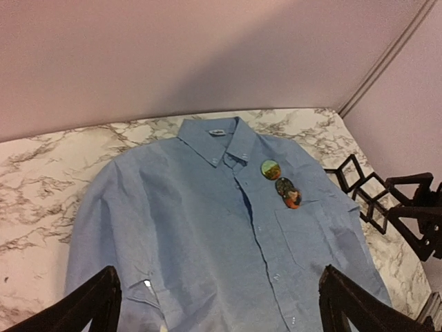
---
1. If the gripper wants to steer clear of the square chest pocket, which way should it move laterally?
Left.
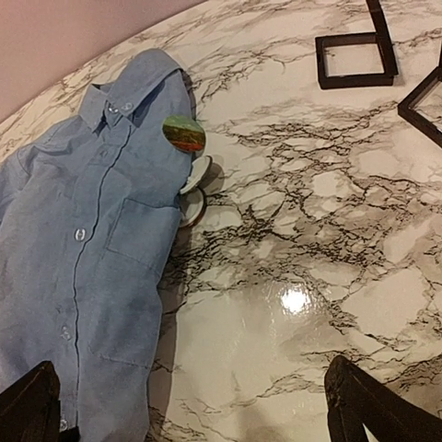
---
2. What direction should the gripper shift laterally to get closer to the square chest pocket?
Left.
